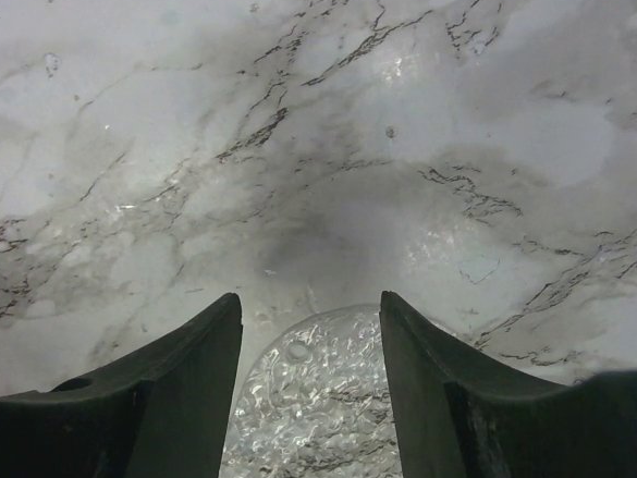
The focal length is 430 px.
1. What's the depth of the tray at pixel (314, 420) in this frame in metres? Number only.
0.191
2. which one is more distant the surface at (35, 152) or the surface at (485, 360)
surface at (35, 152)
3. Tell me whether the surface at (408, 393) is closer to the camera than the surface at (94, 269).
yes
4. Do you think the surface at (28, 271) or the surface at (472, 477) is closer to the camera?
surface at (472, 477)
